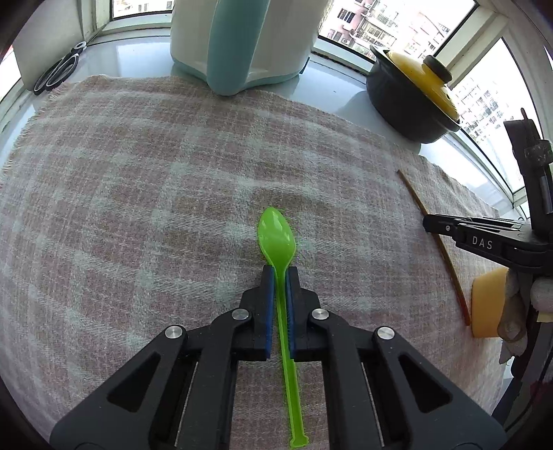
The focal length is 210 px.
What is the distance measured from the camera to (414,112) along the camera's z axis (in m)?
0.205

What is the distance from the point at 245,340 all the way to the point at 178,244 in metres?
0.073

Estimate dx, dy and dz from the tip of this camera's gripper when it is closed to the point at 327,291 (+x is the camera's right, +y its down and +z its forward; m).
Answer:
(0.033, 0.013, 0.002)

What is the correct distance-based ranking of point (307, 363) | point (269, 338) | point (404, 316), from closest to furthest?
point (269, 338), point (307, 363), point (404, 316)

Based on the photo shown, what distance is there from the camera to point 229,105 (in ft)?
0.550

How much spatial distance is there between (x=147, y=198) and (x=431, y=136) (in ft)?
1.124

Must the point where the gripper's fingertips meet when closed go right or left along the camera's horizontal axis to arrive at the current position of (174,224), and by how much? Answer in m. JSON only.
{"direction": "left", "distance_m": 0.062}

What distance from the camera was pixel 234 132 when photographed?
0.518 ft

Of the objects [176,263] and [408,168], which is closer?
[176,263]

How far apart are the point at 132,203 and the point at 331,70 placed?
32.3 centimetres

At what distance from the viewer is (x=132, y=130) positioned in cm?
13.2

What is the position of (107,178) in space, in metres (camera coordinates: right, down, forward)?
(-0.120, -0.029, 0.114)

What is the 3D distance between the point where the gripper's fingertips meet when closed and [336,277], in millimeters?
41

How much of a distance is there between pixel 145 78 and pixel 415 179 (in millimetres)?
325

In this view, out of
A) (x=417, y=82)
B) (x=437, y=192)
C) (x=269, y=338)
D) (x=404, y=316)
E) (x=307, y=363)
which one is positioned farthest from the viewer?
(x=437, y=192)

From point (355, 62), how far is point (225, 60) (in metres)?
0.288

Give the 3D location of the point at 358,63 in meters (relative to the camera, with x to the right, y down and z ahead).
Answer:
(0.142, -0.271, 0.280)

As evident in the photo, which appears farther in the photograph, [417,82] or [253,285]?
[417,82]

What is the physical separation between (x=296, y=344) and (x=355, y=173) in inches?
6.16

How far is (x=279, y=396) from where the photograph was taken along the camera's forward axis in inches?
3.81

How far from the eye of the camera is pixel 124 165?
121 mm

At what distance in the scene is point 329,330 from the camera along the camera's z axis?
0.222 feet

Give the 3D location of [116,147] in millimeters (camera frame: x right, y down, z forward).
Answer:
(-124, -55, 123)

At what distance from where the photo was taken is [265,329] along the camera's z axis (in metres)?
0.071

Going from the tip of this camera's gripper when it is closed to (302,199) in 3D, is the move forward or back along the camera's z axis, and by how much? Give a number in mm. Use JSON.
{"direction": "forward", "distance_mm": 21}

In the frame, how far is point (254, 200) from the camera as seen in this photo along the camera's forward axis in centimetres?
14.1

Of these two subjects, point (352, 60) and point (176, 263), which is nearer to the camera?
point (176, 263)
